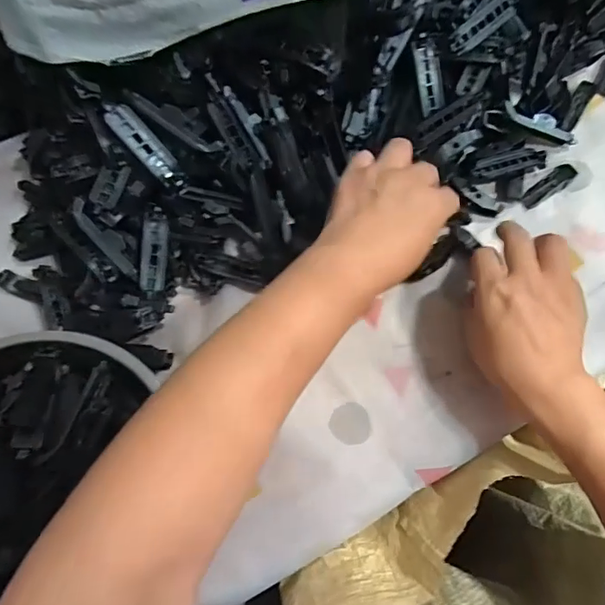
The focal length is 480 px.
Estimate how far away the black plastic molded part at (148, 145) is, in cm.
36.2
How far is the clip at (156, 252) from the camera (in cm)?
38.8
